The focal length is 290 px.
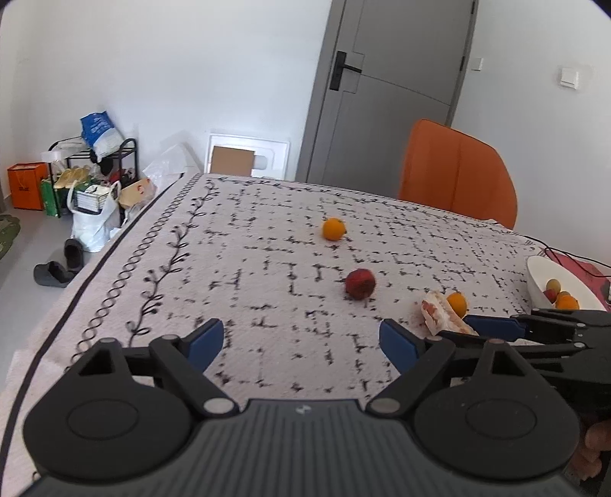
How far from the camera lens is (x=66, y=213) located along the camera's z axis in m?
1.43

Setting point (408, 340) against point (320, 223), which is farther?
point (320, 223)

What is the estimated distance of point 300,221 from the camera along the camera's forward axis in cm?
32.9

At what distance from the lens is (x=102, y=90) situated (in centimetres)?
120.0

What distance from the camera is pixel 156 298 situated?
189 mm

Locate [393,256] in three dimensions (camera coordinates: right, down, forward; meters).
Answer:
(0.098, 0.001, 0.299)

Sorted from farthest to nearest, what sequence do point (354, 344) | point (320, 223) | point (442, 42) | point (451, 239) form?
point (442, 42) > point (451, 239) > point (320, 223) > point (354, 344)

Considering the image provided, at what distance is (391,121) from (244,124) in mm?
849

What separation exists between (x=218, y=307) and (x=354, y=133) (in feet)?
5.11

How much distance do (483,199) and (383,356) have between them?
0.80 metres

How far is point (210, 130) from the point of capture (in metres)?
1.46

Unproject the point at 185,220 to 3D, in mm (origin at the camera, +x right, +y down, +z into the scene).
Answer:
(-129, -38, 289)

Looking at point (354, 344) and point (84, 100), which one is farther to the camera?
point (84, 100)

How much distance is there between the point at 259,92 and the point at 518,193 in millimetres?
1403

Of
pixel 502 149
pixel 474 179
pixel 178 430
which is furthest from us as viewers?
pixel 502 149

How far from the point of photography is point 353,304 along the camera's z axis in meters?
0.23

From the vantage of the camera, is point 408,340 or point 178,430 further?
point 408,340

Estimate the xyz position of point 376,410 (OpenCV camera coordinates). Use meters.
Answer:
(0.017, 0.036, 0.058)

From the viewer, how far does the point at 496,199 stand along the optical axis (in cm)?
73.6

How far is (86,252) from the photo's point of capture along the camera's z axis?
1.24m

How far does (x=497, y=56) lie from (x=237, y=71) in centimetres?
145.0

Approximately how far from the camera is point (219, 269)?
23.3 cm

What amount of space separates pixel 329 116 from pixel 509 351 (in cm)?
160.4
